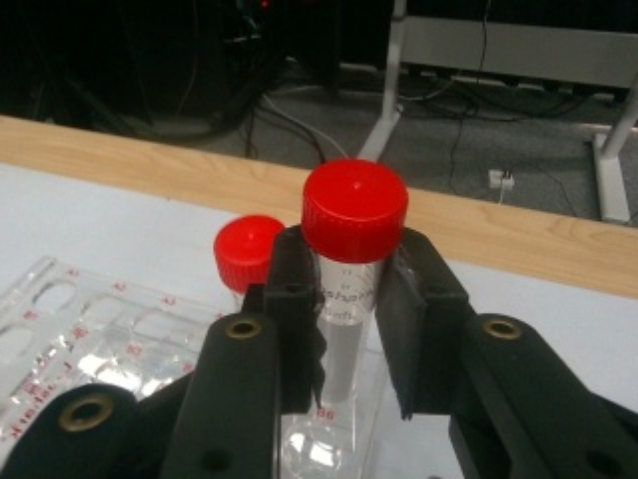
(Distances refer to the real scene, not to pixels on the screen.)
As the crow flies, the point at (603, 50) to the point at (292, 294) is 1595 mm.
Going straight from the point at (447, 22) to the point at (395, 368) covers 1529 mm.
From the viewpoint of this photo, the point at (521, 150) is 1538 mm away.
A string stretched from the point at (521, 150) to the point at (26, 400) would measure 1653 mm.
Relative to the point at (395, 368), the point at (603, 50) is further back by 1217 mm.
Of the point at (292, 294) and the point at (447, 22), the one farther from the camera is the point at (447, 22).
